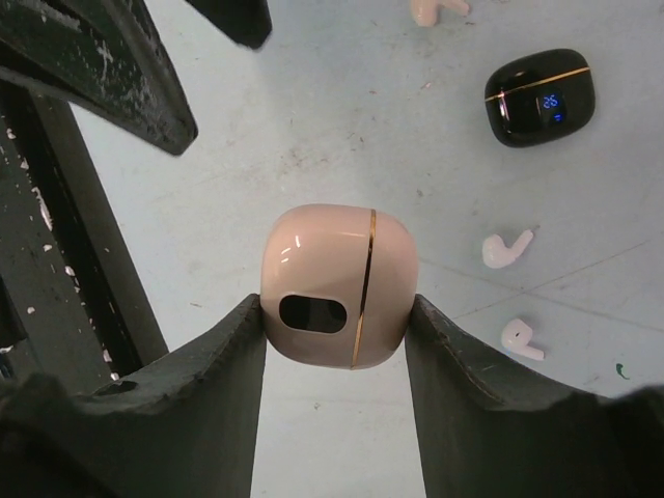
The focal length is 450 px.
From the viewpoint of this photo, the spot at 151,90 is 110 millimeters away.
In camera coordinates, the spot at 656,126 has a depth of 243 millimeters.
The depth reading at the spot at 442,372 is 89 millimeters.
